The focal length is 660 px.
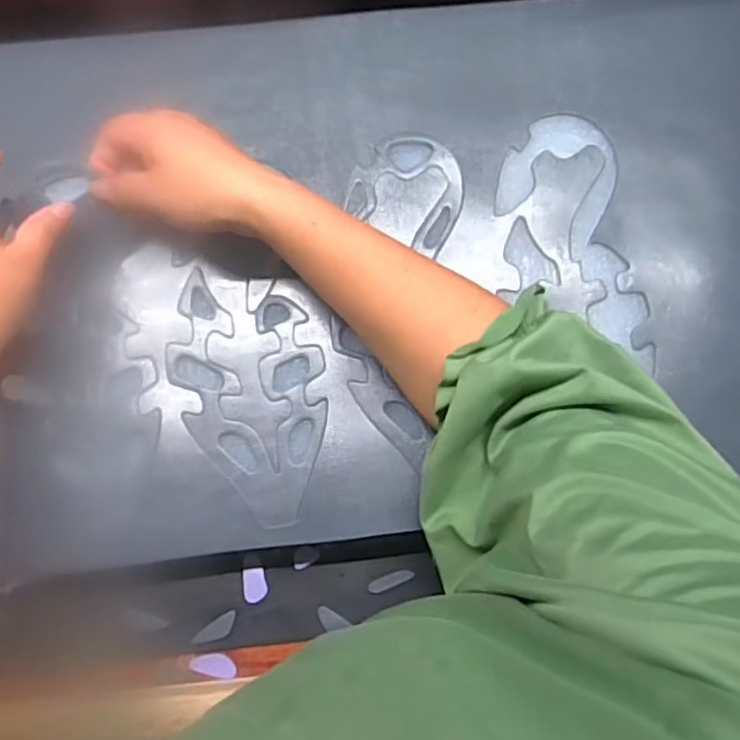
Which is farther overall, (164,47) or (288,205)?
(164,47)

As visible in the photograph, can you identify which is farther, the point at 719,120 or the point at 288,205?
the point at 719,120

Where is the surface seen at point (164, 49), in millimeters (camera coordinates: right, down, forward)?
(-154, -240, 491)

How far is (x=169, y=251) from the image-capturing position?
0.454 metres

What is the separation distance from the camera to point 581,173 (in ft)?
1.553

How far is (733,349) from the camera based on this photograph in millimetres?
458

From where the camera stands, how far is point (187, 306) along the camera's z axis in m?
0.449

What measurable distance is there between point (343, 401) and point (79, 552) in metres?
0.193

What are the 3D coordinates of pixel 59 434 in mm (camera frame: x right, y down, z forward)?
(-204, 42, 431)

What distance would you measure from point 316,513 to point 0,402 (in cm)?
22.2

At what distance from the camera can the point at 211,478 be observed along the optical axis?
431 mm

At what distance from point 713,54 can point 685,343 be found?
0.714ft

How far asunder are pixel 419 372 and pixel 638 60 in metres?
0.298

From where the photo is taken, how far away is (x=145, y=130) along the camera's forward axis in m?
0.385

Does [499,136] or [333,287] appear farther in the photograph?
[499,136]

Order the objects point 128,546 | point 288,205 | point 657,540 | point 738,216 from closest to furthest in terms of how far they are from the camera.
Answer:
point 657,540 < point 288,205 < point 128,546 < point 738,216

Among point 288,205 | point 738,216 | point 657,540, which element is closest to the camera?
point 657,540

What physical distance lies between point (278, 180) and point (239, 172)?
22 mm

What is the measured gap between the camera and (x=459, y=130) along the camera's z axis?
1.553 ft

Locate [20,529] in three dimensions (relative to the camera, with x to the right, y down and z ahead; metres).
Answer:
(-0.225, 0.103, 0.422)

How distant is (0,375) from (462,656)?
1.126ft

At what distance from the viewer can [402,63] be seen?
0.478 m

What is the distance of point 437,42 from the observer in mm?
480
